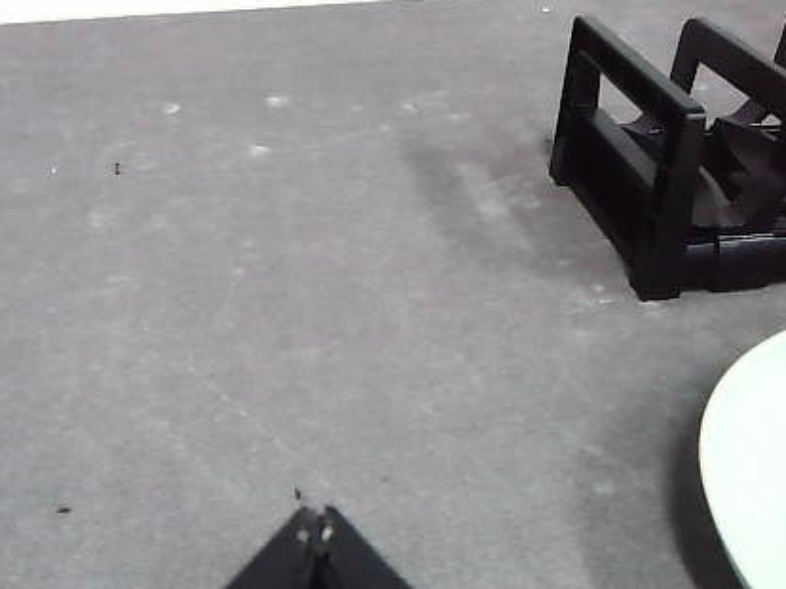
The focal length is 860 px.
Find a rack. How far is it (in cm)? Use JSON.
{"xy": [720, 154], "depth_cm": 38.1}
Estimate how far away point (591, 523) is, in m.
0.26
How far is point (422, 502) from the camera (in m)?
0.26
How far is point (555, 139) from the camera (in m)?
0.43
